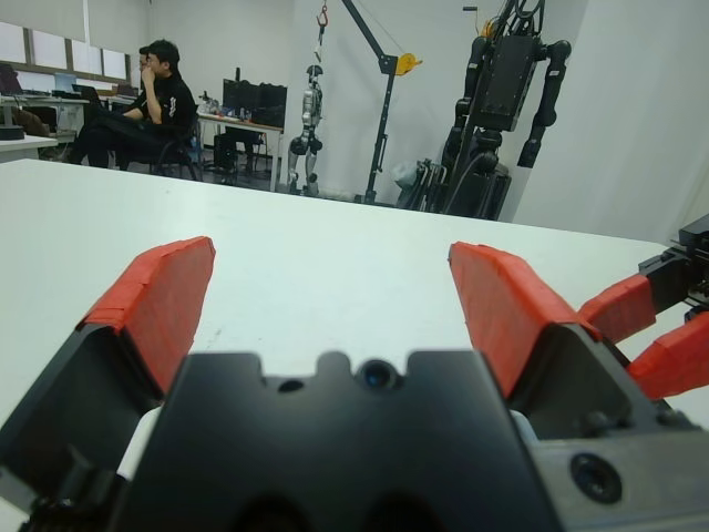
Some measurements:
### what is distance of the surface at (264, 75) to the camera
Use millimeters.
3481 millimeters.

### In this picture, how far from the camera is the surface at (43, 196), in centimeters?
48.3 centimeters.

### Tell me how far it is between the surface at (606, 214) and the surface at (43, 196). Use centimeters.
311.4 centimeters.

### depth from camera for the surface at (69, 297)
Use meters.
0.261 meters.

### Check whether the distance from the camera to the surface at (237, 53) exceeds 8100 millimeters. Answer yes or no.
No.

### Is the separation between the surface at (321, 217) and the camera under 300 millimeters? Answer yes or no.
No.

